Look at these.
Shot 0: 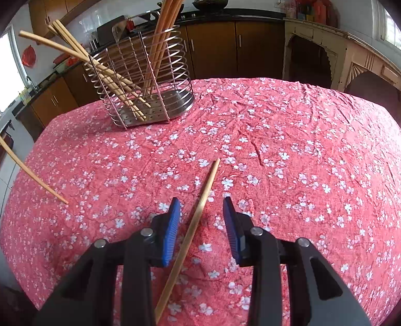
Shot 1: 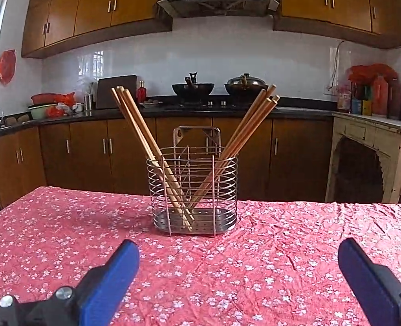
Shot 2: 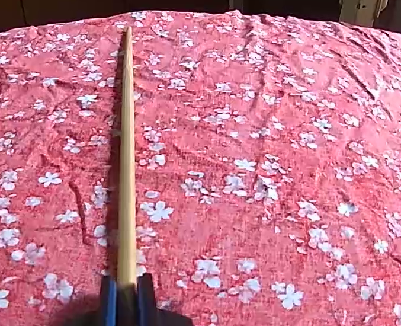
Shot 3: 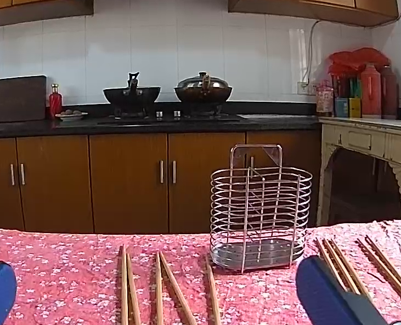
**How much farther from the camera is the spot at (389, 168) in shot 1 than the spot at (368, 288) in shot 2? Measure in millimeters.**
547

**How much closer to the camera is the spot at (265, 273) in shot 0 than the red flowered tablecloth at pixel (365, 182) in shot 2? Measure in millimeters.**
135

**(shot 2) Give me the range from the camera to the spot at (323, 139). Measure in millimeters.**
203

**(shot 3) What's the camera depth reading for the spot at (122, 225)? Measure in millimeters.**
1634

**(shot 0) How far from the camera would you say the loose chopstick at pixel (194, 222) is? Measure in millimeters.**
133

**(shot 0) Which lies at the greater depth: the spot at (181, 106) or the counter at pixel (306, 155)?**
spot at (181, 106)

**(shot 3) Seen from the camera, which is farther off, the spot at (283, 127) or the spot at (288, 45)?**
spot at (288, 45)

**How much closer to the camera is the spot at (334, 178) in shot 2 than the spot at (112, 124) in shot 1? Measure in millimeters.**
1436

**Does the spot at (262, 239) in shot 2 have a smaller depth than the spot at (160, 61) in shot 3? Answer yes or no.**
Yes

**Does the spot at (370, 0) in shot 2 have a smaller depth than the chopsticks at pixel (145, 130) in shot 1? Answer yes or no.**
No

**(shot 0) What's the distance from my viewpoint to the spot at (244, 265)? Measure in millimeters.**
65

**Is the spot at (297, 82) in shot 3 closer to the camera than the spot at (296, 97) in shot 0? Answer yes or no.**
No

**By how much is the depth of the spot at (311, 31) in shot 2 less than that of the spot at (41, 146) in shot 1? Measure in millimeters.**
1469

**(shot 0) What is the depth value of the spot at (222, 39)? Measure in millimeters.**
961

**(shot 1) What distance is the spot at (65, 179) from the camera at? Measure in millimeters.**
1826

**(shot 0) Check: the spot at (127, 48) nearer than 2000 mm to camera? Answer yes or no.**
Yes

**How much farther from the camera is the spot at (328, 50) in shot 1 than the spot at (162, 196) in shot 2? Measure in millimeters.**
1570

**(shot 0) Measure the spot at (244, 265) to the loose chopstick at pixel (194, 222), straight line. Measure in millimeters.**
73

